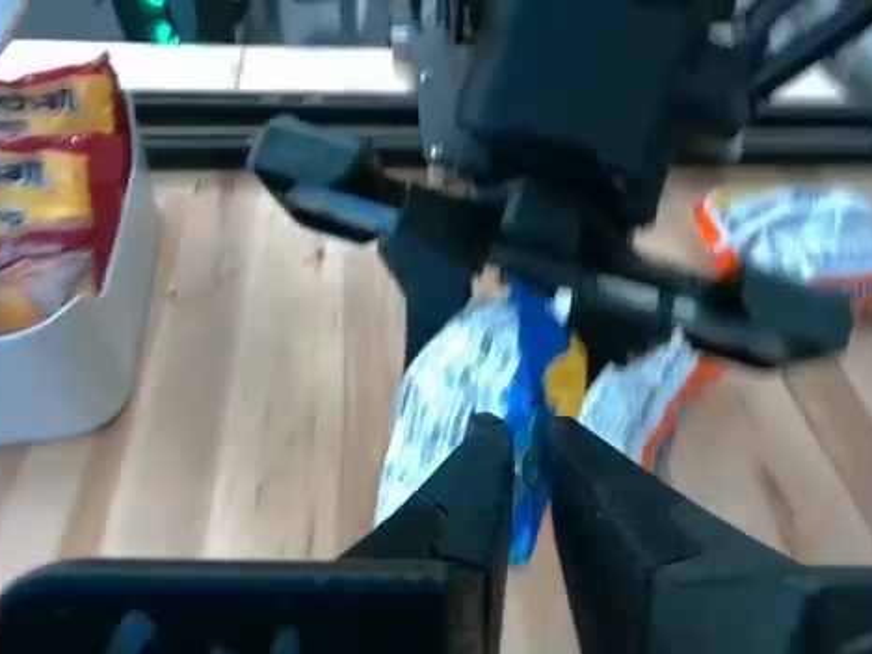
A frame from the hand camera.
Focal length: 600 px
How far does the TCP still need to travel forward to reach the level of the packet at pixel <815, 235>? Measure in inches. 11.0in
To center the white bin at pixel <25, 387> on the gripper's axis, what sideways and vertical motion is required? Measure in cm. left 20.2cm; down 4.9cm
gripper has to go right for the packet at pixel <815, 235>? yes
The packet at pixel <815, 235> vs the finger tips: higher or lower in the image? higher
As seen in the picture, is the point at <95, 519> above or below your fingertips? below
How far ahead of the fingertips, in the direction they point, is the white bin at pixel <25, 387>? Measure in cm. 13.1cm
